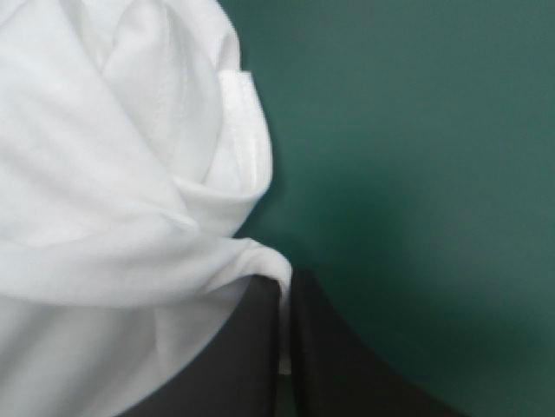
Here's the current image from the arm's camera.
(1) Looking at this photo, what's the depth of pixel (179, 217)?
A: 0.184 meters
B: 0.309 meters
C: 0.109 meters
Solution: C
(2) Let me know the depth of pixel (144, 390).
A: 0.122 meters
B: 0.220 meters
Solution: A
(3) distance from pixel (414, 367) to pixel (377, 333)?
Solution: 0.014 meters
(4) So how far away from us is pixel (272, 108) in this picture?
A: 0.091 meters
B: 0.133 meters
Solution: B
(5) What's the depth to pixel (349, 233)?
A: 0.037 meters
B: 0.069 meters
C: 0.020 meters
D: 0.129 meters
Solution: D
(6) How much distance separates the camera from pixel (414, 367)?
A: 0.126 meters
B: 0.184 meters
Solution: A
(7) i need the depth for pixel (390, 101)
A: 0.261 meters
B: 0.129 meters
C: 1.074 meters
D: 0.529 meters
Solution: B
